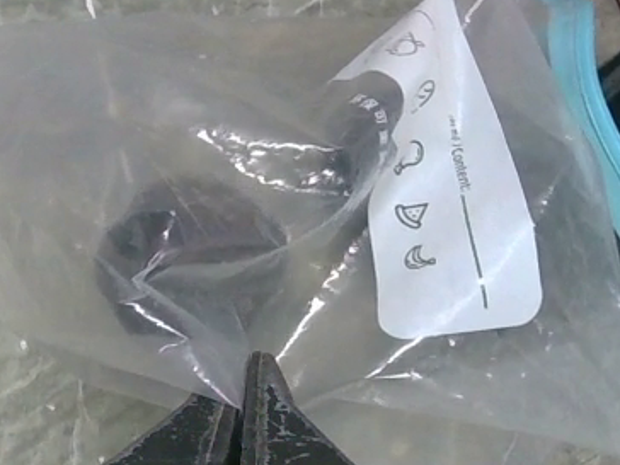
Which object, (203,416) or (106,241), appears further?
(106,241)

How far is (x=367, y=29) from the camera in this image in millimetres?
324

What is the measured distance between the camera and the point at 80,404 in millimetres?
223

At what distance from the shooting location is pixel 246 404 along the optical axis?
112 mm

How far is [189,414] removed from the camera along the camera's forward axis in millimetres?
107

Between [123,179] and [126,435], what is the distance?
92mm

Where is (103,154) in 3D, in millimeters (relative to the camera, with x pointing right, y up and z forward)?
(-77, 29, 246)

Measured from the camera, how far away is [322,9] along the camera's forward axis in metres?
0.324

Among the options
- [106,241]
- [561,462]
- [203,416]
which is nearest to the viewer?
[203,416]

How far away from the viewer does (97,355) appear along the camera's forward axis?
0.225 metres

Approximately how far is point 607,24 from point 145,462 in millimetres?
409

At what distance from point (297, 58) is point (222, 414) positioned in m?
0.214

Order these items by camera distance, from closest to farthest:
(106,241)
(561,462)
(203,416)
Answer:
(203,416), (106,241), (561,462)

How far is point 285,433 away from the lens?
96 mm

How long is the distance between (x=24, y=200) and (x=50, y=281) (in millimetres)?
32

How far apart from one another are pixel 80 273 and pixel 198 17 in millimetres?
128

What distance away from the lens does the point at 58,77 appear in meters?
0.254

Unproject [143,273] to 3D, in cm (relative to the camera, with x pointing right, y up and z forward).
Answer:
(-5.6, -1.4, 22.1)

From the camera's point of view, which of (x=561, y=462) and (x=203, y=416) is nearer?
(x=203, y=416)

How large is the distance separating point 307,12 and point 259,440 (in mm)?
261

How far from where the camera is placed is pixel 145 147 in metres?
0.250

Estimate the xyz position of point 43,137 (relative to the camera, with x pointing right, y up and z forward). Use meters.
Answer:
(-0.099, 0.035, 0.245)
